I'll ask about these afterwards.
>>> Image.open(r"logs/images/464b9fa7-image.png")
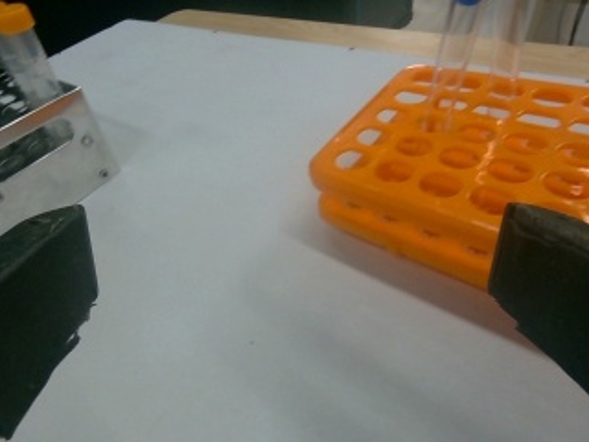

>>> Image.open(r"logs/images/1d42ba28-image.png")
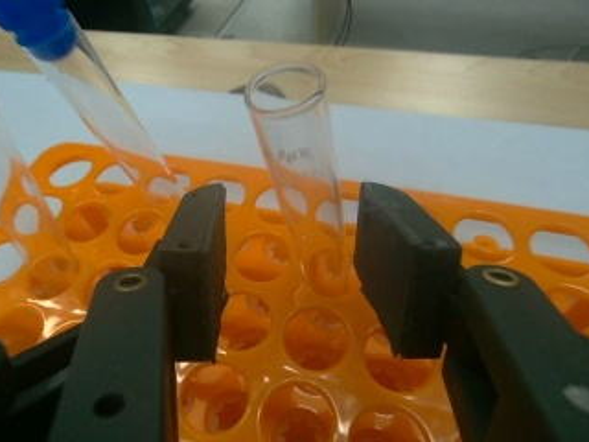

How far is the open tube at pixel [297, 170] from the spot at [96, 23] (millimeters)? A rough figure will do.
1464
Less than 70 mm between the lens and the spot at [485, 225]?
No
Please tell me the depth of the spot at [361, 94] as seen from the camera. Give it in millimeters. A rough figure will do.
289
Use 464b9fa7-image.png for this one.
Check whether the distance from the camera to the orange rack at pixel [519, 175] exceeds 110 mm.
Yes
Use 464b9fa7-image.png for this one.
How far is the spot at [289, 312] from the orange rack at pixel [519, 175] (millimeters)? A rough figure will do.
124
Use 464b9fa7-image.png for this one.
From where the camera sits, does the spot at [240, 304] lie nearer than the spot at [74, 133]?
Yes
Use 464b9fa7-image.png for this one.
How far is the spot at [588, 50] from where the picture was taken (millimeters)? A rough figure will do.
388
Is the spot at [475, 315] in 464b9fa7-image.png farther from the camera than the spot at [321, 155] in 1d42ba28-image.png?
Yes
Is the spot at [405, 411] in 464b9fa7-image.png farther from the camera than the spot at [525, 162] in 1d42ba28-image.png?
No
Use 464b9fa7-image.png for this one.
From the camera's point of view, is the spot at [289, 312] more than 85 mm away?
Yes
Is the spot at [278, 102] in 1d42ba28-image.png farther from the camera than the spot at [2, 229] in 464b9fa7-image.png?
No
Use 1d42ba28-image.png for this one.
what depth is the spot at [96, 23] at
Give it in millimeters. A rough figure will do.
1239
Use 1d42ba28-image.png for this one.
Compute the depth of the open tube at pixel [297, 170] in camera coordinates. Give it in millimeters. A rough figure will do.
83
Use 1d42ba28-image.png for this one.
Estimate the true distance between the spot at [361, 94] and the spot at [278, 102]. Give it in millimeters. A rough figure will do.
229
